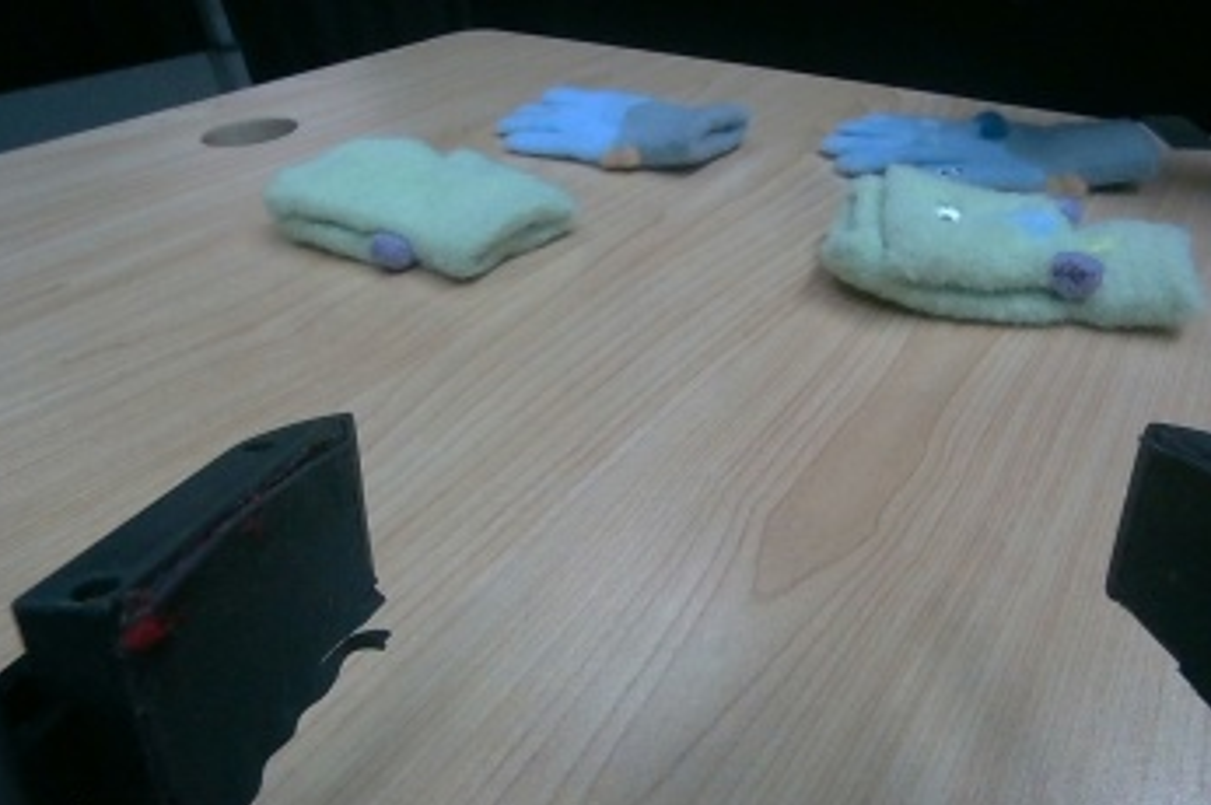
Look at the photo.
The longest side of the green mitten at (971,253) is approximately 11.3 cm.
